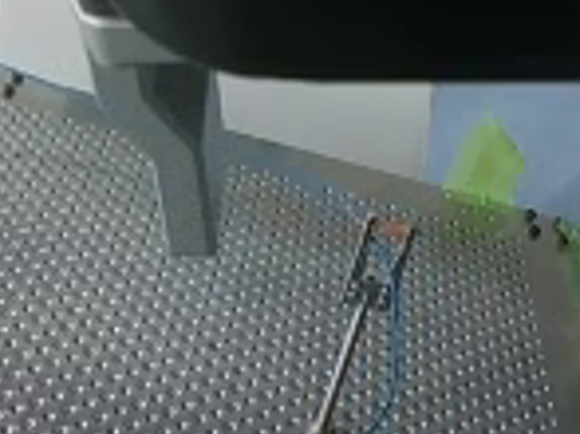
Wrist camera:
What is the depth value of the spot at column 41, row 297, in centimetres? 83.9 centimetres.
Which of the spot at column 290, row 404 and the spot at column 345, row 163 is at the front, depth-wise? The spot at column 290, row 404.
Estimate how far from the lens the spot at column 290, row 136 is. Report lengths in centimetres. 158.5 centimetres.
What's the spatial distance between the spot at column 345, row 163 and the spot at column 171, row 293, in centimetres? 30.4 centimetres.
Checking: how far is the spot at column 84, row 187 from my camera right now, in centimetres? 97.4 centimetres.
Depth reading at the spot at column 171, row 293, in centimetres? 88.1 centimetres.
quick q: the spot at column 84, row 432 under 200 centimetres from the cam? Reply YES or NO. YES.
